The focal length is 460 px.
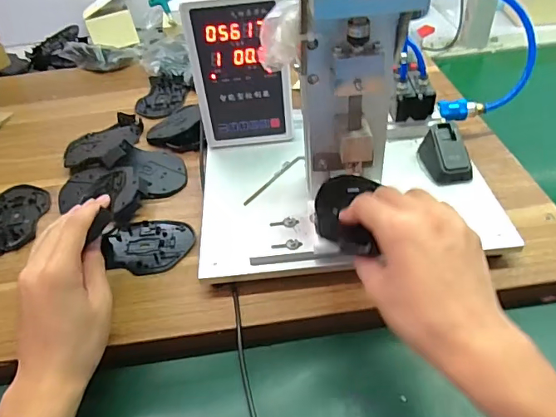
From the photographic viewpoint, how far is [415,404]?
37.9 centimetres

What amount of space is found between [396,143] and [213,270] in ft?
0.884

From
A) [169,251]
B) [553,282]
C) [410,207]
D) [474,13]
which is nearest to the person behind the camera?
[410,207]

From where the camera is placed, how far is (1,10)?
3.008 feet

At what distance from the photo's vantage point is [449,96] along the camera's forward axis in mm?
668

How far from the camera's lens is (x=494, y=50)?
82.0 centimetres

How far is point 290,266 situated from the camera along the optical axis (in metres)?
0.431

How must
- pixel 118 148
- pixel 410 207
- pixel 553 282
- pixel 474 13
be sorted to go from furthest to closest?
1. pixel 474 13
2. pixel 118 148
3. pixel 553 282
4. pixel 410 207

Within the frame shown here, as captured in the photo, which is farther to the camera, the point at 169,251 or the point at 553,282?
the point at 169,251

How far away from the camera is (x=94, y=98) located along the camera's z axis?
733mm

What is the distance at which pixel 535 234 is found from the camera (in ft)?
1.495

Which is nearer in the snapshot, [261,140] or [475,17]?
[261,140]

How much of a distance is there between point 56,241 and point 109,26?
64.9 centimetres

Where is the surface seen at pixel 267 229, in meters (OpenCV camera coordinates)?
(-0.011, 0.021, 0.457)

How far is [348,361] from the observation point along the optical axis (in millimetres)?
406

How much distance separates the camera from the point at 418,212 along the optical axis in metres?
0.311

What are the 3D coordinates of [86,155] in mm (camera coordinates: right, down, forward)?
(-243, -67, 582)

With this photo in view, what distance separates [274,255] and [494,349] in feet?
0.686

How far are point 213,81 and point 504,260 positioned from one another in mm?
355

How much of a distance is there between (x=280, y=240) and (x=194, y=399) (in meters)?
0.163

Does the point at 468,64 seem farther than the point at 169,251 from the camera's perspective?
Yes

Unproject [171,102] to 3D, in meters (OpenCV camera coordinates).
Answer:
(-0.167, -0.166, 0.722)

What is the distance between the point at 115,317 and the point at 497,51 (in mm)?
776
